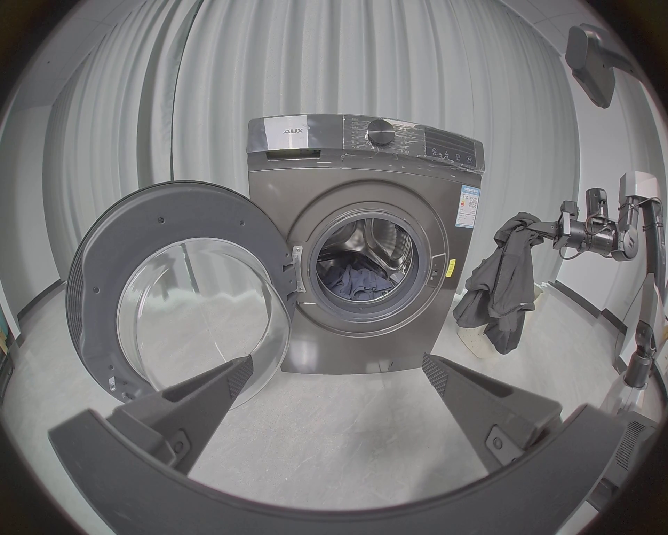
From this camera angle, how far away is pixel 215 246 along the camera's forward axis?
10.01 inches

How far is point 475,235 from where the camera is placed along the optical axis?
38.05 inches

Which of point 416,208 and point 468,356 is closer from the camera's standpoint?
point 416,208

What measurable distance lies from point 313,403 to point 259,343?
1.235 feet

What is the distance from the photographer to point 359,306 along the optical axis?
1.910ft

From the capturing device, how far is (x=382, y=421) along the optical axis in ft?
1.563

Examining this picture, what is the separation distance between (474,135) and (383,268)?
983 millimetres

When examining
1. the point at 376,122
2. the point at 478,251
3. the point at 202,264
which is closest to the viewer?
the point at 202,264

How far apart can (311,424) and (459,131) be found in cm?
153.4

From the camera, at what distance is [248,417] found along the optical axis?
0.467m

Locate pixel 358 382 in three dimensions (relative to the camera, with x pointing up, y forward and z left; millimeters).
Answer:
(-449, 624, -97)

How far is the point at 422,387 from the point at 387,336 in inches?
11.71

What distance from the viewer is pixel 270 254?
351mm

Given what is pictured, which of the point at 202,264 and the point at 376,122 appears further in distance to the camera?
the point at 376,122

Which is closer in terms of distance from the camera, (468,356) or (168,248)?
(168,248)

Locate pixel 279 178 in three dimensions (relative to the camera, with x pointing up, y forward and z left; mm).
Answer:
(195, 365, 119)

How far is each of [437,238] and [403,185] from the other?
172 mm

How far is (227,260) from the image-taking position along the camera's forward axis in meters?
0.279

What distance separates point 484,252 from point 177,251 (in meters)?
1.580

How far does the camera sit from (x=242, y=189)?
0.844 meters

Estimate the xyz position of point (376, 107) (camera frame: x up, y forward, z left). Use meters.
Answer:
(0.820, 0.726, -0.222)

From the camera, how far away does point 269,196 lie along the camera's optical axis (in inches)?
15.04

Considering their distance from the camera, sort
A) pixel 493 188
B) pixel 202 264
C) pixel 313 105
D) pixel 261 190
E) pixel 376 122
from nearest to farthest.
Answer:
pixel 202 264 < pixel 376 122 < pixel 261 190 < pixel 313 105 < pixel 493 188
